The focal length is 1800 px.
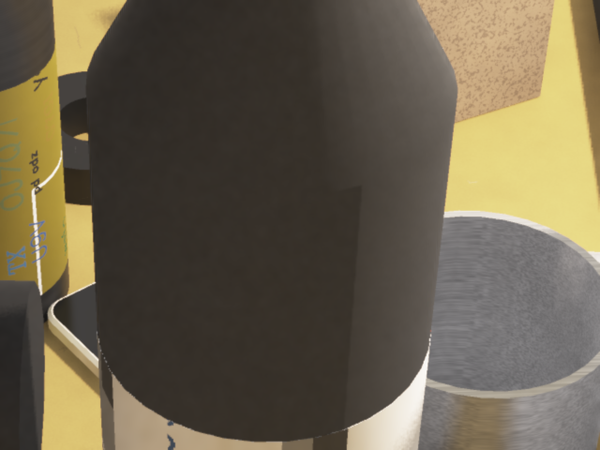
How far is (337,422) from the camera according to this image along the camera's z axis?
443 mm

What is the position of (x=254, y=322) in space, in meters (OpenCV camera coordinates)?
(-0.011, 0.023, 0.417)

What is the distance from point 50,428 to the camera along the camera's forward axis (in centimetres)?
65.5

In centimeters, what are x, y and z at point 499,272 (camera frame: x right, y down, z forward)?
(6.9, 1.6, 62.3)

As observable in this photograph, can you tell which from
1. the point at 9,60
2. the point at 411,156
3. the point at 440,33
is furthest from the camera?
the point at 440,33

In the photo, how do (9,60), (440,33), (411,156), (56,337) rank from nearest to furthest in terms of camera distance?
1. (411,156)
2. (9,60)
3. (56,337)
4. (440,33)

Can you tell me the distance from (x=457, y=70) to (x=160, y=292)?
39.1 cm

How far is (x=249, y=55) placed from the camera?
38.7 cm

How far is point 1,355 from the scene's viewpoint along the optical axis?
0.497 m

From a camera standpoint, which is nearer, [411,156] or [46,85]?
[411,156]

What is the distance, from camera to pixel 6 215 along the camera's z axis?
65.4cm

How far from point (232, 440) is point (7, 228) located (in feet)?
0.786

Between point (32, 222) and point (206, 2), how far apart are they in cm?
29.1

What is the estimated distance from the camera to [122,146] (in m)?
0.403

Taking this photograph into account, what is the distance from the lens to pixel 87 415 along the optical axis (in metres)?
0.661

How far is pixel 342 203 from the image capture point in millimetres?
398

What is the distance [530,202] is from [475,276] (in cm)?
14.9

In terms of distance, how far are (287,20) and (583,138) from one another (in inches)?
17.28

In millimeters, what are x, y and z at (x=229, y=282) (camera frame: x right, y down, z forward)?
(-16, 13, 410)

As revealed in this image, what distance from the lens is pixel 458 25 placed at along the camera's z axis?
77.3 cm

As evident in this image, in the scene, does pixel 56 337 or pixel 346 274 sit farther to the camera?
pixel 56 337
